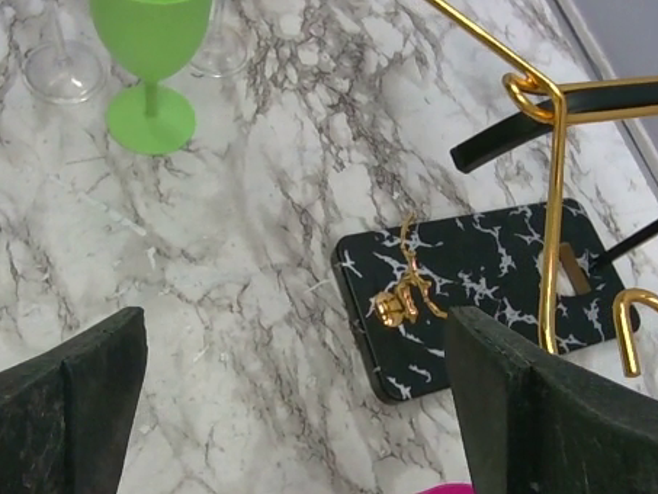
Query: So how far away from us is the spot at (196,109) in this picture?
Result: About 512 millimetres.
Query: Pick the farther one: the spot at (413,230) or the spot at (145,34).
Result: The spot at (413,230).
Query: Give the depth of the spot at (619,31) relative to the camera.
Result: About 688 millimetres.
